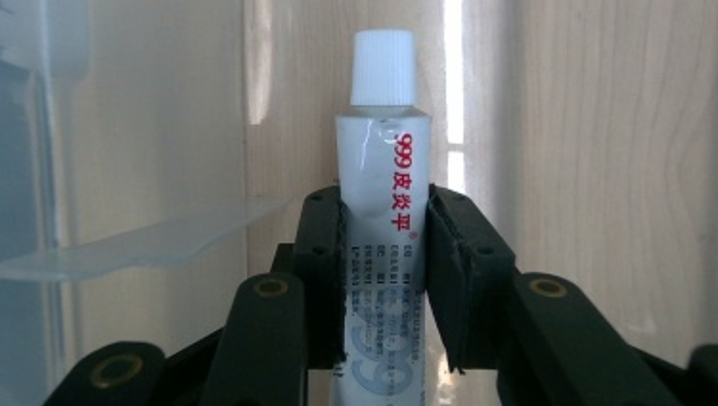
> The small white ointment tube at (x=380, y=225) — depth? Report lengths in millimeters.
95mm
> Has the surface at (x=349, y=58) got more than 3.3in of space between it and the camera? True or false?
true
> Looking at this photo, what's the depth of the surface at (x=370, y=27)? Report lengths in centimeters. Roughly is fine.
15cm
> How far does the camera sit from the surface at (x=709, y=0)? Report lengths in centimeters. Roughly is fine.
15cm
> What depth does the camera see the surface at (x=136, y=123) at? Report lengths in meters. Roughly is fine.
0.15m
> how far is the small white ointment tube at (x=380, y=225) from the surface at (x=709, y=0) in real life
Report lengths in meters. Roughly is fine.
0.15m
